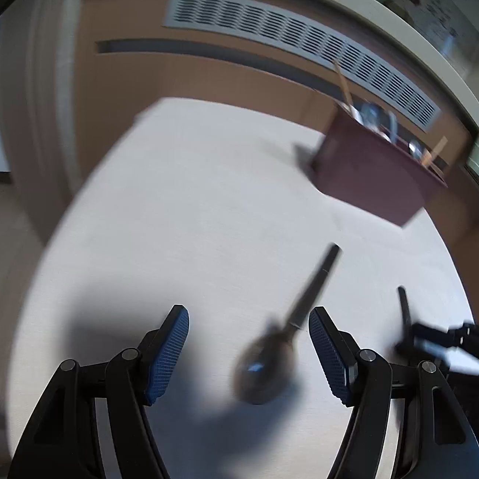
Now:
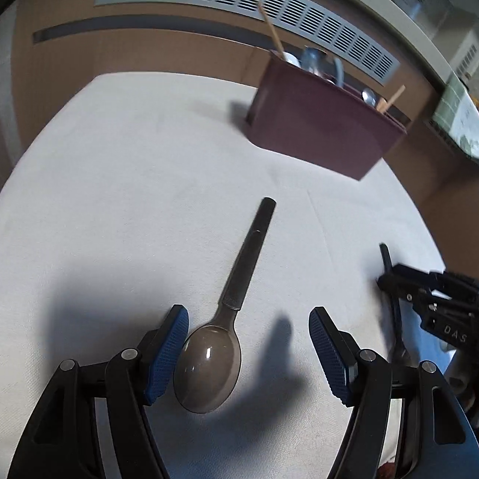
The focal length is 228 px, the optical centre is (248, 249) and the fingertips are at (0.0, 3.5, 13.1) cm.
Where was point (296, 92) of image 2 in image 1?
[360, 147]
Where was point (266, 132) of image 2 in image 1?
[332, 181]
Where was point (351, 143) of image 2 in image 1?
[400, 195]
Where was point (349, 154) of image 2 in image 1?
[396, 203]
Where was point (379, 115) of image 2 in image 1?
[425, 170]
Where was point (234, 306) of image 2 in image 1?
[299, 325]
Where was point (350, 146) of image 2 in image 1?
[399, 198]
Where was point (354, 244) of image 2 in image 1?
[398, 286]
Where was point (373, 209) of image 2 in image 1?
[413, 255]
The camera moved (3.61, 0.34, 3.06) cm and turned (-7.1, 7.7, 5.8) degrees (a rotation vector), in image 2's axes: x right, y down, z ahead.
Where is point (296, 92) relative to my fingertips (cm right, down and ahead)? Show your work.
Match in image 1: (360, 147)
Lens distortion: too large to triangulate
Depth by eye: about 18.0 cm
Right of the camera: about 4.8 cm
Down from the camera: about -15.2 cm
From the fingertips = (right, down, depth) - fingertips = (4.8, -15.2, 18.0) - (0.0, 3.5, 13.1) = (4.8, -18.7, 4.9) cm
Between the fingers? no
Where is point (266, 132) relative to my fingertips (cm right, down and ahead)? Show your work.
Match in image 1: (332, 181)
Lens distortion: too large to triangulate
Depth by eye: about 22.4 cm
Right of the camera: about 2.0 cm
Down from the camera: about -12.7 cm
From the fingertips = (right, down, depth) - fingertips = (2.0, -12.7, 22.4) - (0.0, 3.5, 13.1) = (2.0, -16.2, 9.3) cm
Between the fingers? no
